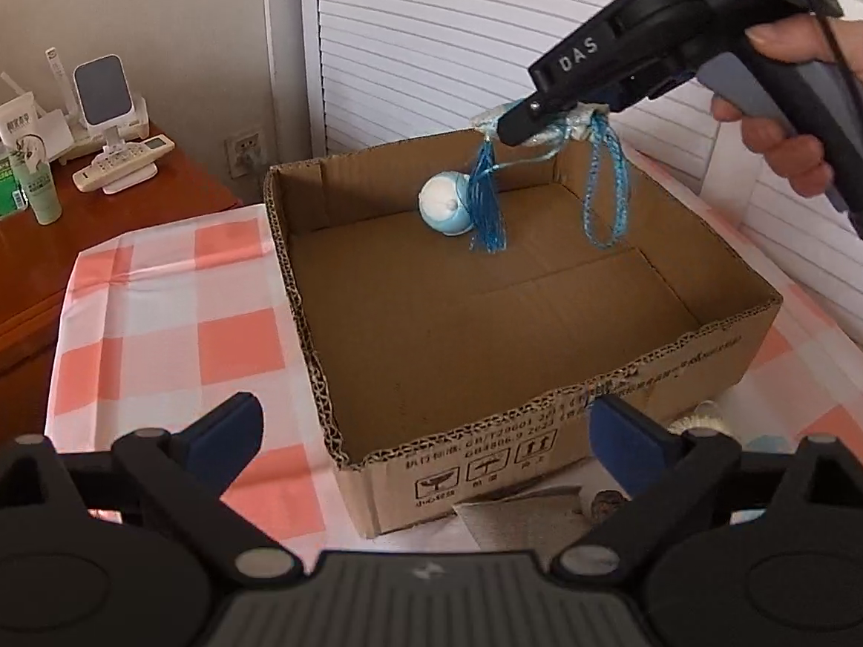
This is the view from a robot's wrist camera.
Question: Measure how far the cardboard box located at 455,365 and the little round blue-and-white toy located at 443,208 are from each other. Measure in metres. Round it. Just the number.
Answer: 0.12

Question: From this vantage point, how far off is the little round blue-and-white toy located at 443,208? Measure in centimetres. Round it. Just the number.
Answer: 38

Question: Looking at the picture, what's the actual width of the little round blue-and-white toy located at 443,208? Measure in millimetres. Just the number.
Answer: 34

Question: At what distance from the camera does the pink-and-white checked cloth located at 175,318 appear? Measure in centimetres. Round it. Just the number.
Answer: 35

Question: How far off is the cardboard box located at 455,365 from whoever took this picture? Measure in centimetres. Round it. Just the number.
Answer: 31

